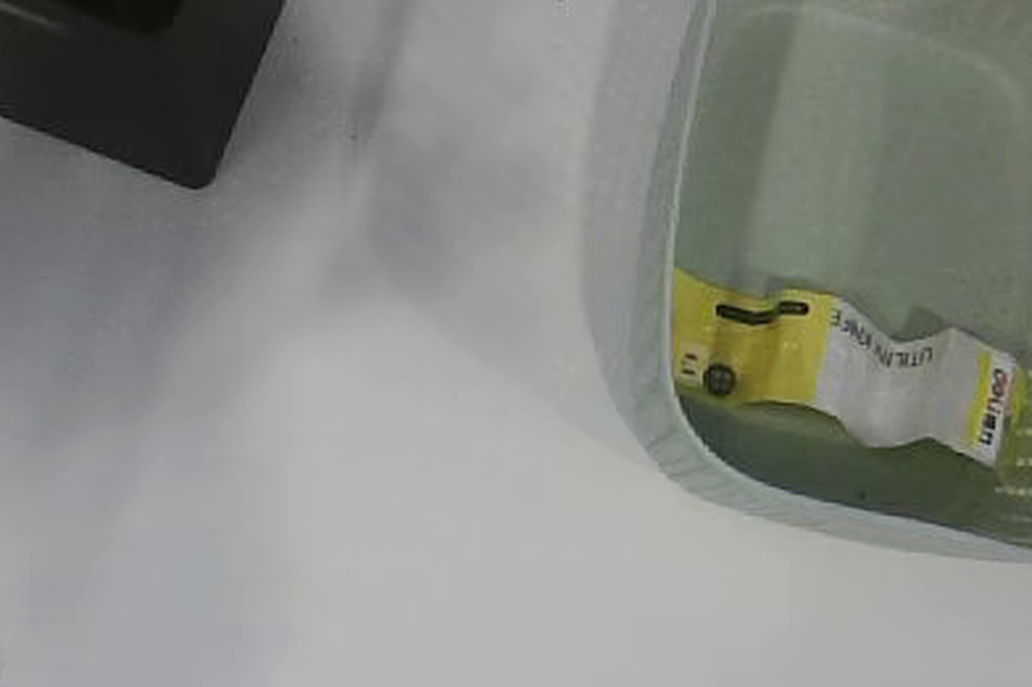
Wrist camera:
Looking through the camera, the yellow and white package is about 0.404 m away.
